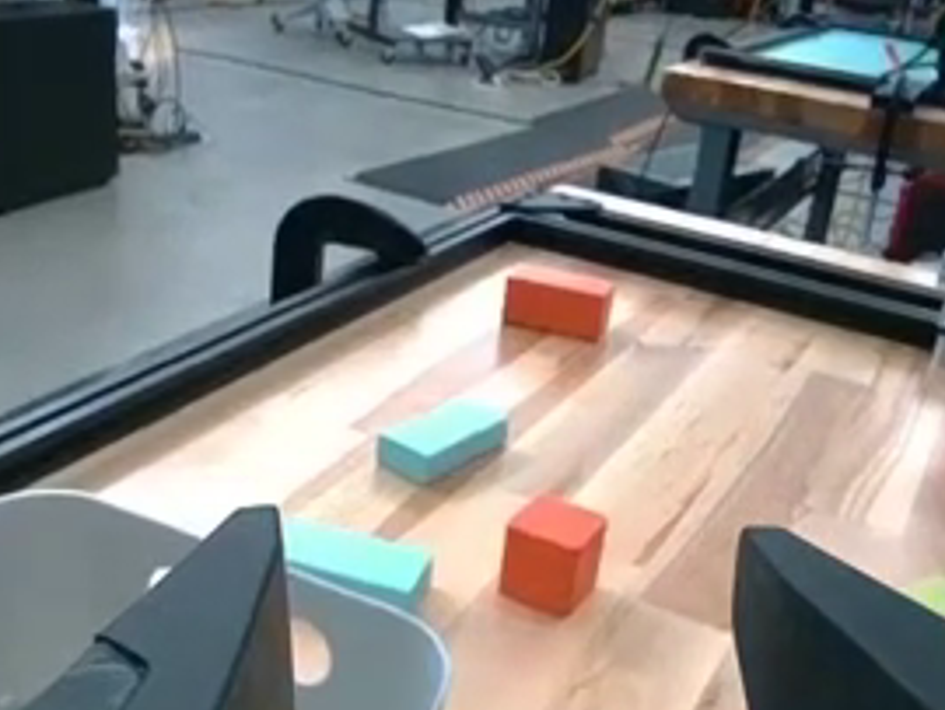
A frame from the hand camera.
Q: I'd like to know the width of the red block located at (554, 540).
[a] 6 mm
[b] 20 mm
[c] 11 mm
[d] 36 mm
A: [d]
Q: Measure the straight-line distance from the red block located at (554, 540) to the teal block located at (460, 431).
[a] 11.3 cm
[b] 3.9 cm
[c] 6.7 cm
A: [a]
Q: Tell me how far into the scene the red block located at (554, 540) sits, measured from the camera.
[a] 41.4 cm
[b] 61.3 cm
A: [a]
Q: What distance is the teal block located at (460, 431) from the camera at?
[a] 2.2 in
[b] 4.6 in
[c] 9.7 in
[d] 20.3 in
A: [d]
